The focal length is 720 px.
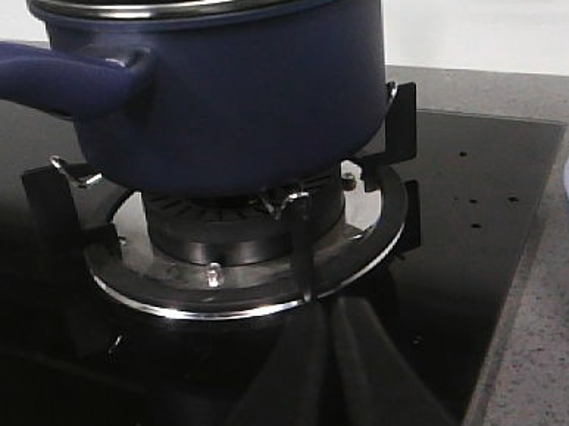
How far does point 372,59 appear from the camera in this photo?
0.327m

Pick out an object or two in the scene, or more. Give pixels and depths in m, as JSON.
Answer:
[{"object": "pot", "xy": [227, 85], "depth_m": 0.288}, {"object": "burner", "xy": [243, 248], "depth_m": 0.355}]

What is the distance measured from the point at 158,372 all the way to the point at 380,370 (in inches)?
9.49

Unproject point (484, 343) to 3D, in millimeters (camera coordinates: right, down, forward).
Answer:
(85, 55, 305)

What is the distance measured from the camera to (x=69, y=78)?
0.248 meters

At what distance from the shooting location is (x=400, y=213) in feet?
1.267

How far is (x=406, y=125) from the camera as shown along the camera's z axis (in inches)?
16.38

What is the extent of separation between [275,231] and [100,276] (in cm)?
9.1

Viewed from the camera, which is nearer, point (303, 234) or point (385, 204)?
point (303, 234)

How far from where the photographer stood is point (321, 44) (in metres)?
0.294

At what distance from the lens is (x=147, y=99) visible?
0.293 m

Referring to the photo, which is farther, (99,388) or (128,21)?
(99,388)

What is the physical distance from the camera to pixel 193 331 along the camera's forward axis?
0.337 meters

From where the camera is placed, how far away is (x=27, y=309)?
1.215ft

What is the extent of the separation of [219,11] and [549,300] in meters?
0.197

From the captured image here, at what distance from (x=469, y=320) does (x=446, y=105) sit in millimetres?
256

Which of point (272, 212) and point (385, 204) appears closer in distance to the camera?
point (272, 212)

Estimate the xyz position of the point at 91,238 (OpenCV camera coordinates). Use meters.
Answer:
(-0.101, 0.013, 0.389)
